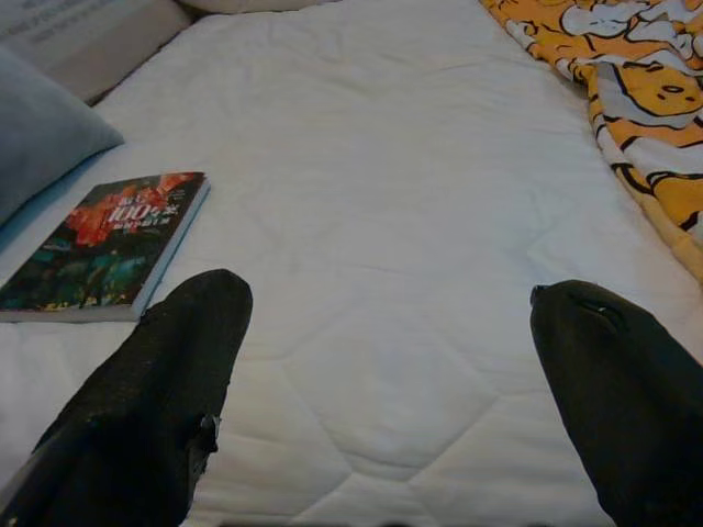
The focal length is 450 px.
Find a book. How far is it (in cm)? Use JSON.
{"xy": [99, 268], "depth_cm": 40.2}
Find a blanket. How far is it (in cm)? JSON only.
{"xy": [633, 52], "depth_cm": 56.9}
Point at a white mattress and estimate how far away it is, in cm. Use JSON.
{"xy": [409, 175], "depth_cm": 46.8}
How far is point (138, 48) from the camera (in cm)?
85.9
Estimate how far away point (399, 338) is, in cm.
32.7
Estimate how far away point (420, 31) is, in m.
0.795
